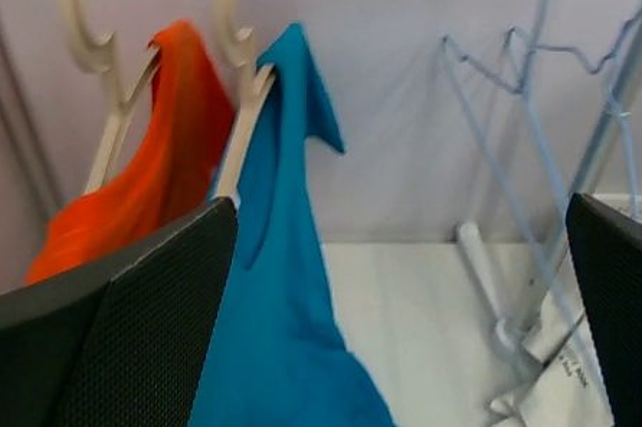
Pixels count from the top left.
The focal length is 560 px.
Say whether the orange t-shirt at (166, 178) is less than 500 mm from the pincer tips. yes
